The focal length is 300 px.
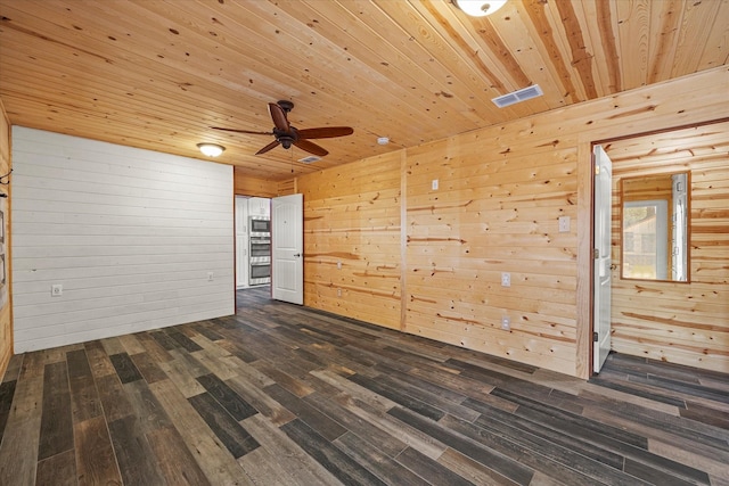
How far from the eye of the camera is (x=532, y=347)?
299cm

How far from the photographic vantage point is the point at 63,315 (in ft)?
11.8

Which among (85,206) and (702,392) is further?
(85,206)

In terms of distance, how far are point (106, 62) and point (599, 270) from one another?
436 cm

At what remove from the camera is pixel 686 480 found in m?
1.59

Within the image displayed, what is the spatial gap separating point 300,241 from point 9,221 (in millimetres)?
3599

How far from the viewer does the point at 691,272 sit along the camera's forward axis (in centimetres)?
305

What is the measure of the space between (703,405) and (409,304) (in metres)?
2.67

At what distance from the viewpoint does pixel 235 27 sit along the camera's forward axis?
5.87 ft

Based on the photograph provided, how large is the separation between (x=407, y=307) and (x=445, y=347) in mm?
758

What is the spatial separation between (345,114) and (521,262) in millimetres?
2320

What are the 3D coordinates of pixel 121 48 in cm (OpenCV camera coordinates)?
(-160, -128, 198)

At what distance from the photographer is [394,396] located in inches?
95.7

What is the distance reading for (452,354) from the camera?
3289 mm

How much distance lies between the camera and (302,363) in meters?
3.07

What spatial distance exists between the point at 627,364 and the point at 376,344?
2590 millimetres

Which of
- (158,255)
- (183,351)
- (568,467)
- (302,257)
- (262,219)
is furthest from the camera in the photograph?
(262,219)

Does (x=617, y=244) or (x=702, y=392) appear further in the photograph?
(x=617, y=244)

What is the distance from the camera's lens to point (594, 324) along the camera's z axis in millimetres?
2709

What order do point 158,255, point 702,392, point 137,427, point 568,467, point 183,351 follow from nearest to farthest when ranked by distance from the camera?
1. point 568,467
2. point 137,427
3. point 702,392
4. point 183,351
5. point 158,255

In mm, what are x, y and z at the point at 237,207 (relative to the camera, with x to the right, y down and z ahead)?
(-3307, -919, 7844)

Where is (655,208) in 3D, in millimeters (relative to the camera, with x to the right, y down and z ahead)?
(3162, -371, 3273)

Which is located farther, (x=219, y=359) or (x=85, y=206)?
(x=85, y=206)
